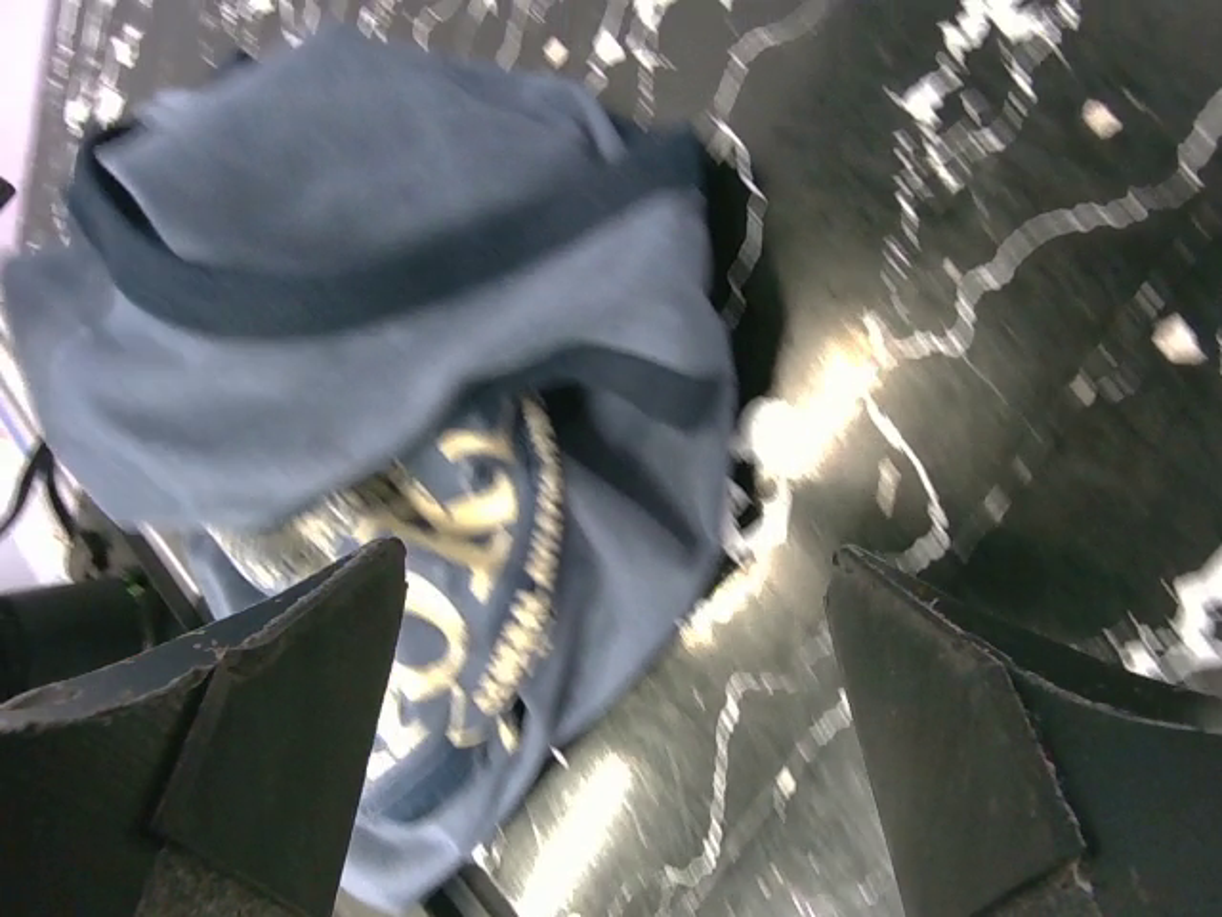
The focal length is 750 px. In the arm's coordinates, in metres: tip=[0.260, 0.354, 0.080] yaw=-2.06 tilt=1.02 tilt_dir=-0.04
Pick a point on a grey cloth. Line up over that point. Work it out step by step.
Grey cloth: at (226, 363)
Going straight down, the gripper lands at: (756, 538)
Offset right in the image: about -0.083 m
Offset up in the image: about 0.044 m
Image right, in the arm's axes = (cos(yaw), sin(yaw)) = (cos(-2.06), sin(-2.06)) = (-0.470, -0.883)
Image up, in the arm's axes = (-sin(yaw), cos(yaw)) = (0.883, -0.470)
Move = offset right * image right + offset up * image up = -0.083 * (-0.470, -0.883) + 0.044 * (0.883, -0.470) = (0.078, 0.053) m
New position = tip + move = (0.260, 0.354) + (0.078, 0.053) = (0.338, 0.407) m
Distance to move = sqrt(0.078^2 + 0.053^2) = 0.094 m
Lined up before moving (within 0.02 m)? 0.094 >= 0.02, so no
